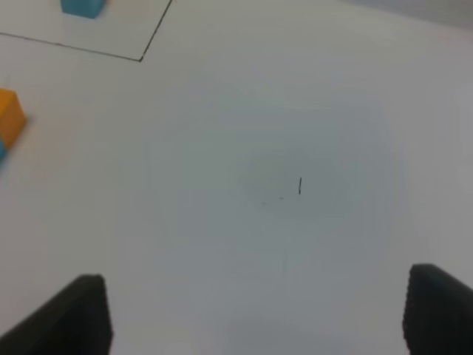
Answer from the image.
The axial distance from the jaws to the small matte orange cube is 32.3 cm.
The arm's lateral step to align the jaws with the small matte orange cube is 21.7 cm to the left.
